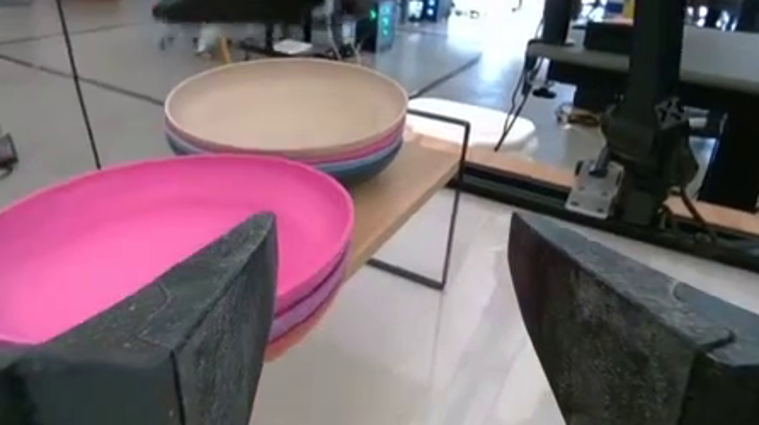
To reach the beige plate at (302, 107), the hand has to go left.
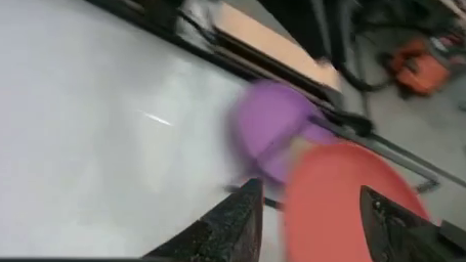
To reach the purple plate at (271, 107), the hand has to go left.
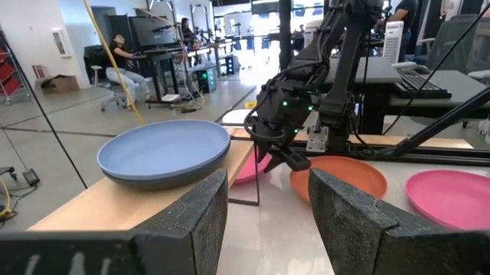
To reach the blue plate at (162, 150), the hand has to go left.
